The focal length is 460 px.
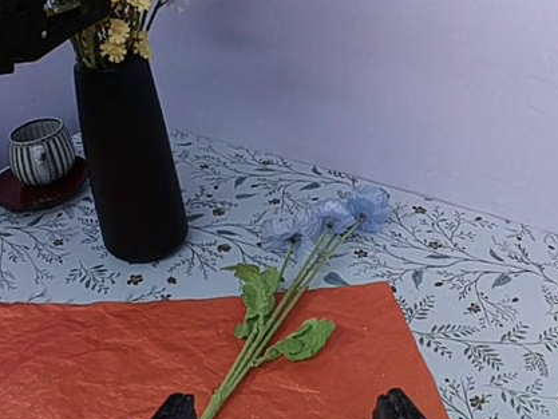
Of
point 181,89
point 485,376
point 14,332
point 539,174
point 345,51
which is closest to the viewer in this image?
point 485,376

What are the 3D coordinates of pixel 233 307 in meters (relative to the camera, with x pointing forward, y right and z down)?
(0.424, -0.043, 0.092)

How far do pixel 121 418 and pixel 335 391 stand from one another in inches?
6.63

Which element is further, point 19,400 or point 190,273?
point 190,273

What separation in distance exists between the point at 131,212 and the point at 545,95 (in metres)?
0.475

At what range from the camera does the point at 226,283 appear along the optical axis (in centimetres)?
45.3

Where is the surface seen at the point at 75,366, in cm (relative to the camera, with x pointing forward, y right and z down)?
(35.1, -17.4, 13.7)

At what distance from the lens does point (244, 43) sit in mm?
634

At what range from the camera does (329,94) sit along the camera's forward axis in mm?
605

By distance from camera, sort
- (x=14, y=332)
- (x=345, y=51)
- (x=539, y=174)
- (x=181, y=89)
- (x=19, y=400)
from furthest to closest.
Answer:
(x=181, y=89) → (x=345, y=51) → (x=539, y=174) → (x=14, y=332) → (x=19, y=400)

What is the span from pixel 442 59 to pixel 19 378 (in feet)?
1.828

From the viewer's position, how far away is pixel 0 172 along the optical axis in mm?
652

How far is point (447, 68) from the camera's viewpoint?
0.504 meters

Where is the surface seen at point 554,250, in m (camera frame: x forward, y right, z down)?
(0.486, 0.336, 0.055)

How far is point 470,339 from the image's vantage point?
0.383 meters

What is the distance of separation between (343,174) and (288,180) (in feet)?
0.262

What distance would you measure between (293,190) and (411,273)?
0.690 feet

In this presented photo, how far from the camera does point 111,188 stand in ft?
1.410

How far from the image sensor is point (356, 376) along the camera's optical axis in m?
0.354

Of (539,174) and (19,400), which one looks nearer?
(19,400)

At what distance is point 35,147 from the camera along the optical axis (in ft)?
1.787

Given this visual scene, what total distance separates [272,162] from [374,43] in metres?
0.238

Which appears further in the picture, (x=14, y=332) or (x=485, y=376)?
(x=14, y=332)
